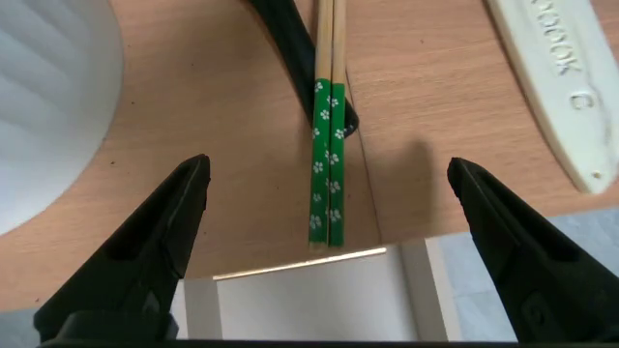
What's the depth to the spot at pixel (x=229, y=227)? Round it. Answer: 18 centimeters
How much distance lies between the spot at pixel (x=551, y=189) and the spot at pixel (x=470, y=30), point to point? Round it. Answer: 11 centimeters
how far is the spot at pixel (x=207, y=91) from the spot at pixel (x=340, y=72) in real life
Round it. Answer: 8 centimeters
